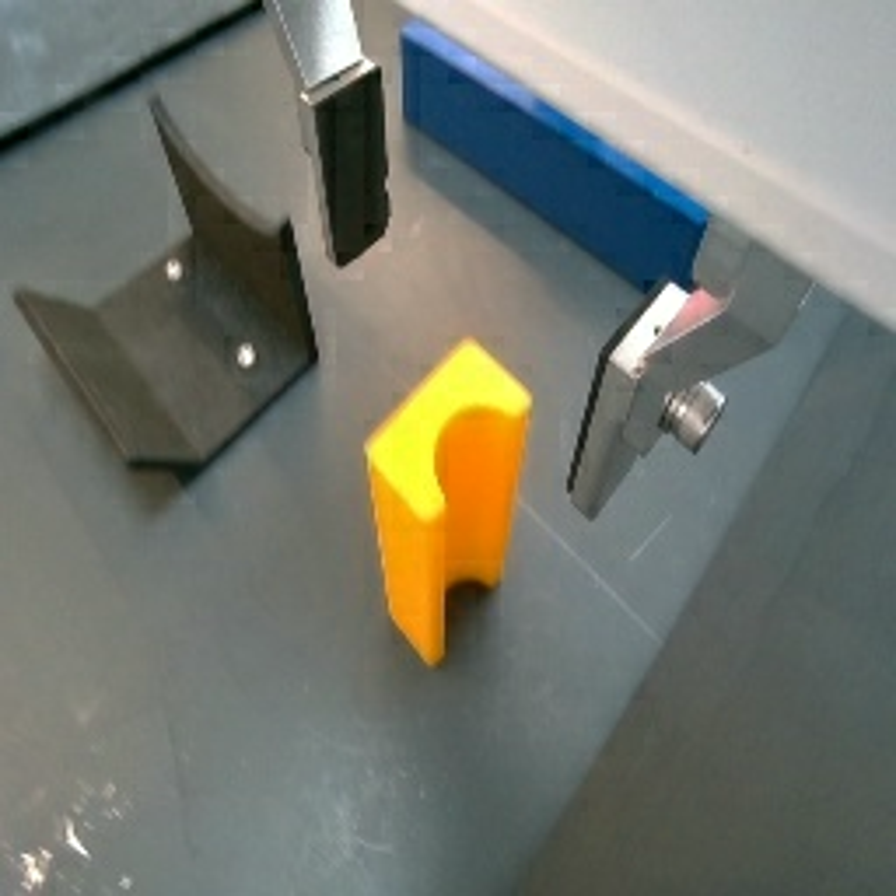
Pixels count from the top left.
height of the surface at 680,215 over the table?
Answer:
1.8 inches
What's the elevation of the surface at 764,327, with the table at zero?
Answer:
6.8 inches
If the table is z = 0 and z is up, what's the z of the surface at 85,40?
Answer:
1.0 inches
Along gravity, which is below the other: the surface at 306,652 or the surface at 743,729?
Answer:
the surface at 306,652
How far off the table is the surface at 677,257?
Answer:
1.1 inches
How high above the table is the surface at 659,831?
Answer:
1.4 inches
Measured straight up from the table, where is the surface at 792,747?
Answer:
2.2 inches
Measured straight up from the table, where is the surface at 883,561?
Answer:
2.2 inches
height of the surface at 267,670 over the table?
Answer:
0.0 inches
